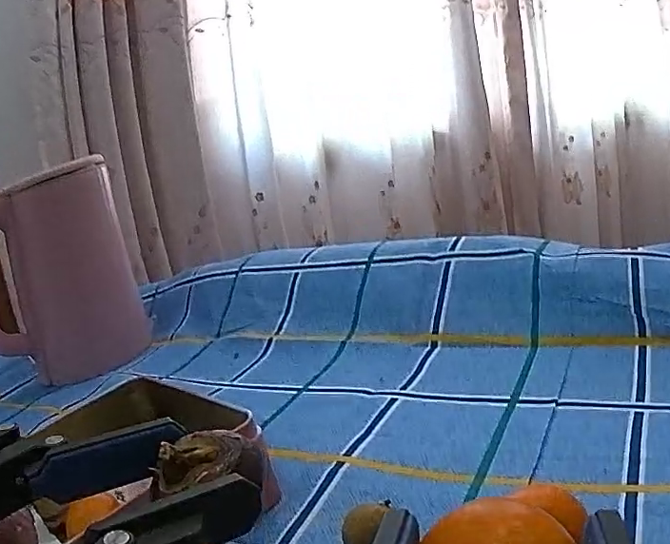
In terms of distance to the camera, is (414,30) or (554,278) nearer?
(554,278)

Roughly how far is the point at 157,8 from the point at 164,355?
0.874 m

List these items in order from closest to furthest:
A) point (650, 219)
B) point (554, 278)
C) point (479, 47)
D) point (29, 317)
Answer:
point (554, 278) → point (29, 317) → point (479, 47) → point (650, 219)

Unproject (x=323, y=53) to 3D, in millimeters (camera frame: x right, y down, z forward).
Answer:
(-51, -509, 1308)

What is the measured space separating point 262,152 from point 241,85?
0.520 ft

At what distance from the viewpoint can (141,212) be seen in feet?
3.825

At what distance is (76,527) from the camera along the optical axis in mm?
256

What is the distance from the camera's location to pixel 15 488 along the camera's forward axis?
161mm

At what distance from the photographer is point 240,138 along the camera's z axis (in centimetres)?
124.3

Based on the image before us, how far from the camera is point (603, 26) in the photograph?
1704 mm

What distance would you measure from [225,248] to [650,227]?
150.8 cm

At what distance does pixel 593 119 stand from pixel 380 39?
0.796m

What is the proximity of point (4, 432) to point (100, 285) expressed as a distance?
0.407 m

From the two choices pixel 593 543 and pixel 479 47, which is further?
pixel 479 47

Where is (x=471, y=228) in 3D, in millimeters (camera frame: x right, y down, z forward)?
(355, -117, 1513)

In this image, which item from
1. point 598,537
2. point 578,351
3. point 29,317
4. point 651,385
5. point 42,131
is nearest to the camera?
point 598,537

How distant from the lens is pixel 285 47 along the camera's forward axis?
1250 millimetres

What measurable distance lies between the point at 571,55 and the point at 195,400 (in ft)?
5.548

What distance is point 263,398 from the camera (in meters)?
0.413

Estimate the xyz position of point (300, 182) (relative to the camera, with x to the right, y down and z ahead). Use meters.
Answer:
(-0.084, -0.204, 1.328)

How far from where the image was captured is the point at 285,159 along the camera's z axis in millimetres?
1299

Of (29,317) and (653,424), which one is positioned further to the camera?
(29,317)

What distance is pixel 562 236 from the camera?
168.6 cm
